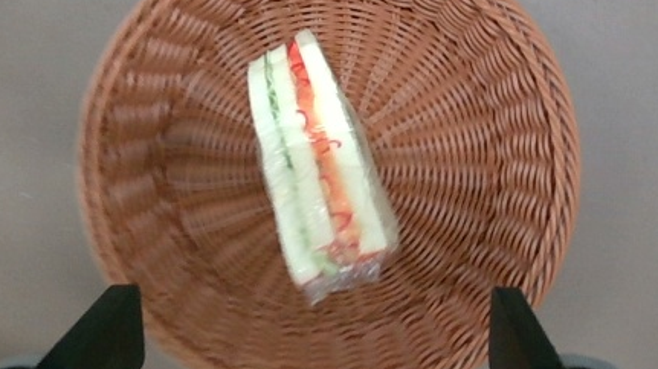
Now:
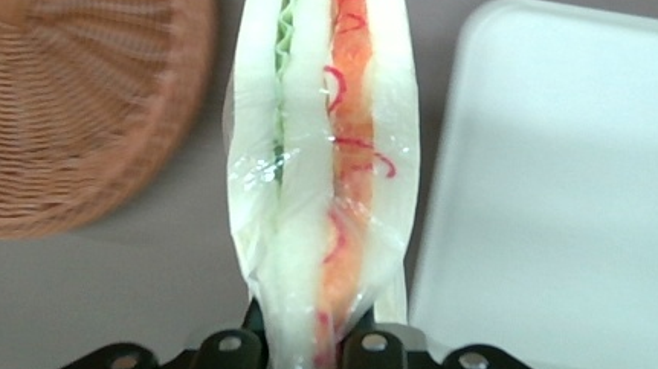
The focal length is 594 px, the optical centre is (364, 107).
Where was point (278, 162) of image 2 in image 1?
out of view
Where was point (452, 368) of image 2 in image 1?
on the gripper
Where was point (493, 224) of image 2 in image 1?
out of view
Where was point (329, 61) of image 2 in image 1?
out of view
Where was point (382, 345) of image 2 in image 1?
on the gripper
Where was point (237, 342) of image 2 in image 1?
on the gripper
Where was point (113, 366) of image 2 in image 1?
on the gripper
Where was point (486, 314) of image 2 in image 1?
out of view
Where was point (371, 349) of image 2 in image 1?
on the gripper
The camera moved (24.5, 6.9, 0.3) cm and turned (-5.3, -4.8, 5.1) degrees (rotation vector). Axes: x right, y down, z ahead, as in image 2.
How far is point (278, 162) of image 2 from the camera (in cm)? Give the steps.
Match in image 1: out of view, so can't triangulate
Depth ≈ 15.1 cm
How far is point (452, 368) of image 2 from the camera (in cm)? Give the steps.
Match in image 1: it moves with the camera, so can't triangulate
Depth ≈ 10.7 cm
